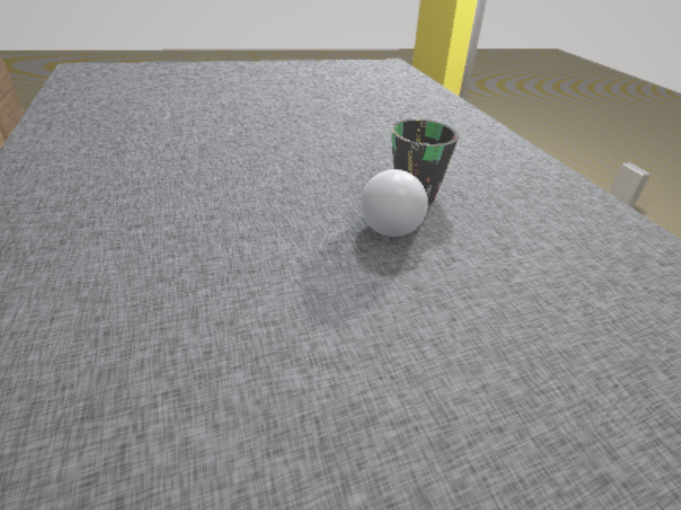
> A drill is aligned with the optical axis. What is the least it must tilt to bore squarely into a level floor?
51 deg
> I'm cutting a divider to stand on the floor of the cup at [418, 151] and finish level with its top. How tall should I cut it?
66 millimeters
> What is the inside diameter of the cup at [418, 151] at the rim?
55 millimeters
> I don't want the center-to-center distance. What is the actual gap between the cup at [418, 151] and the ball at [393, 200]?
15 millimeters
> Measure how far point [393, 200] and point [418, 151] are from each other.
63 millimeters
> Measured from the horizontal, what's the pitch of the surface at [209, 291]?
0 deg
